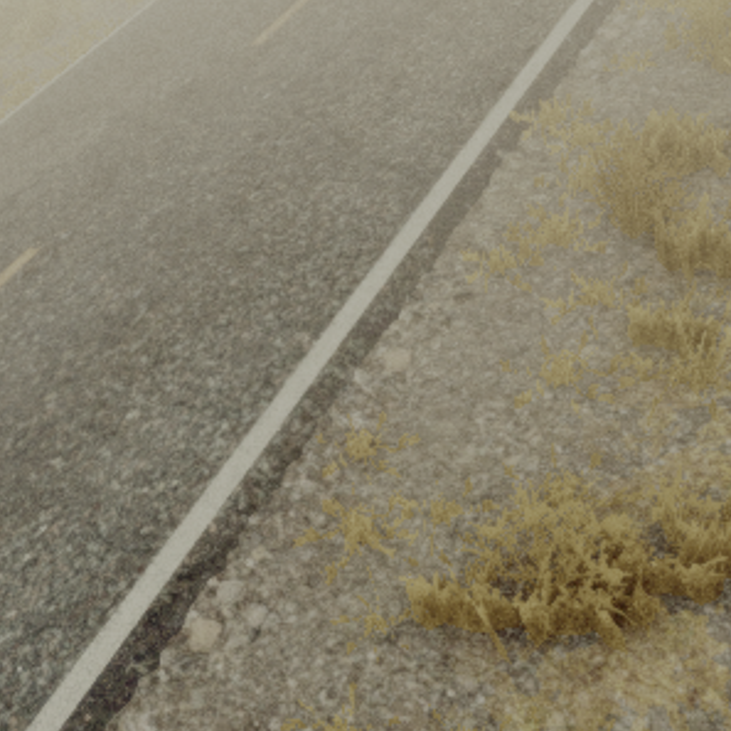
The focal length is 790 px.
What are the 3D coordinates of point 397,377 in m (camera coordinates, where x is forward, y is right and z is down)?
(5.43, 0.18, 0.12)

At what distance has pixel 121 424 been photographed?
17.6 feet

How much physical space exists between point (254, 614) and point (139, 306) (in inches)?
123

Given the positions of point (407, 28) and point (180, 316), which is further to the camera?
point (407, 28)

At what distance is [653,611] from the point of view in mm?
3618

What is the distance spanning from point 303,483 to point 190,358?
1.51m

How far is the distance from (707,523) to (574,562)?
2.31ft

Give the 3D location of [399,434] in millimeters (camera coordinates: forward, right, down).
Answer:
(5053, 189, 464)

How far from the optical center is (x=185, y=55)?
34.4ft

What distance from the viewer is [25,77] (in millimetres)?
12553

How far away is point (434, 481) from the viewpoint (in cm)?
471

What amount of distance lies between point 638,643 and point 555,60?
5.94 meters

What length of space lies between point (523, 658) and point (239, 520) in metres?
1.83

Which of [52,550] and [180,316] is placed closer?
[52,550]

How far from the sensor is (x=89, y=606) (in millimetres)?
4265

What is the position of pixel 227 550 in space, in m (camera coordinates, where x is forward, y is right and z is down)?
(4.55, -0.84, 1.12)

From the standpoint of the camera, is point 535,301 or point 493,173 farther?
point 493,173

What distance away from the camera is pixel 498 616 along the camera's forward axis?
383 cm

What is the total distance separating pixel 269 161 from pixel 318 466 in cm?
382

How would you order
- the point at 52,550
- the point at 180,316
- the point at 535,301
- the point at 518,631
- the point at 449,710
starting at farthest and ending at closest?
the point at 180,316, the point at 535,301, the point at 52,550, the point at 518,631, the point at 449,710

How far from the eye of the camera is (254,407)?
17.3 feet

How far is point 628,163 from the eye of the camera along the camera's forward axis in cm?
565

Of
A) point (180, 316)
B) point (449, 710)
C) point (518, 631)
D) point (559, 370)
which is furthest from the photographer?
point (180, 316)
